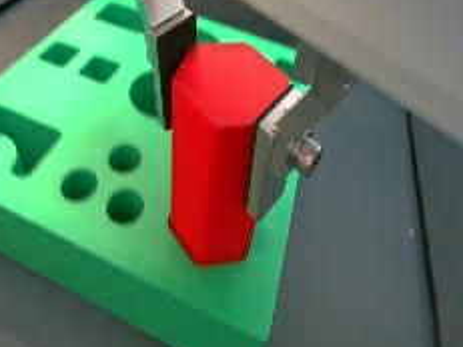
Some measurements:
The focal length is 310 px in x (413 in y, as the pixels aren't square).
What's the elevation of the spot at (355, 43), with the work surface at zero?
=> 16.2 centimeters.
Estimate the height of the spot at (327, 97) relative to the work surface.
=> 13.9 centimeters.
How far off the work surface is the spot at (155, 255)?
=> 5.0 centimeters.
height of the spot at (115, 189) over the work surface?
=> 4.9 centimeters.
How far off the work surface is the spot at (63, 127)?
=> 4.9 centimeters.
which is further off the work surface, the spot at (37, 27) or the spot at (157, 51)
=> The spot at (157, 51).
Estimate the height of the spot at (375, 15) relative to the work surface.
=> 16.7 centimeters.
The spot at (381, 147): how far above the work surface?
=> 0.0 centimeters.
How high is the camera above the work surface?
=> 19.0 centimeters.
